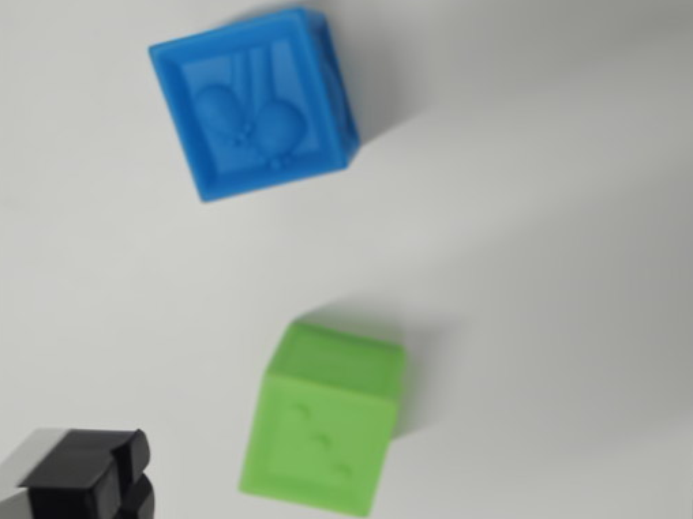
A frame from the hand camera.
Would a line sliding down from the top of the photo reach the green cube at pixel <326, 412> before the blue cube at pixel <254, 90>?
no
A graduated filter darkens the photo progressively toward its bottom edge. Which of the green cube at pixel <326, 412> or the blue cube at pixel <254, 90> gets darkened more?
the green cube
